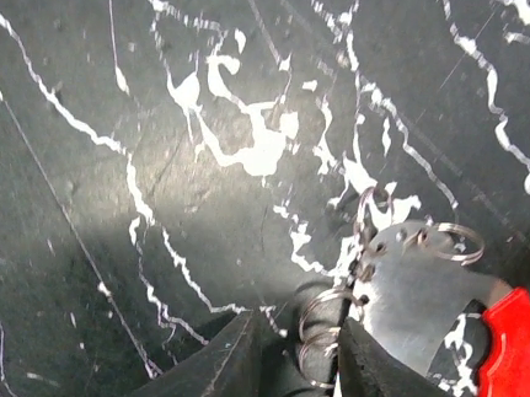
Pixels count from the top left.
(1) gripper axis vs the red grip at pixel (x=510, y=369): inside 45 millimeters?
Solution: No
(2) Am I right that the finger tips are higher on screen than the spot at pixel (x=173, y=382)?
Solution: Yes
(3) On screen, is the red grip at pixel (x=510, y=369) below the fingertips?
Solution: Yes
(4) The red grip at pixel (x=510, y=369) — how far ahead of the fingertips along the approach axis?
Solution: 8 millimeters
